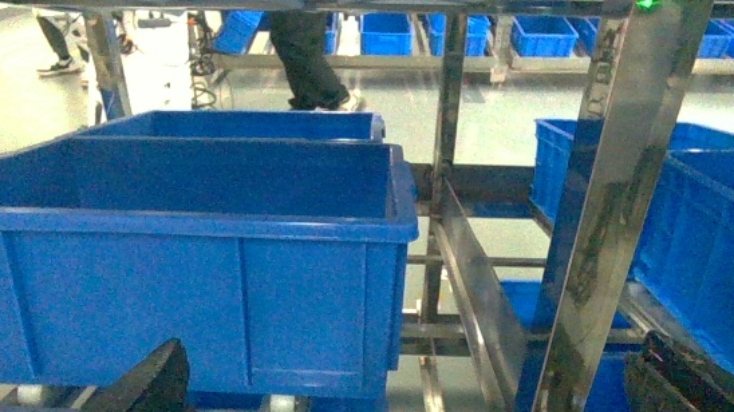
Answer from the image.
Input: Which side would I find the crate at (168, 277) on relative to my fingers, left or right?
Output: Left
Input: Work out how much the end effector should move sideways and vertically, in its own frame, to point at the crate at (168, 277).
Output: Left: 16.8 cm, then down: 18.9 cm
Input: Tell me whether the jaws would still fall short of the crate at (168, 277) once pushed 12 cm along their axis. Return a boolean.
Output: True
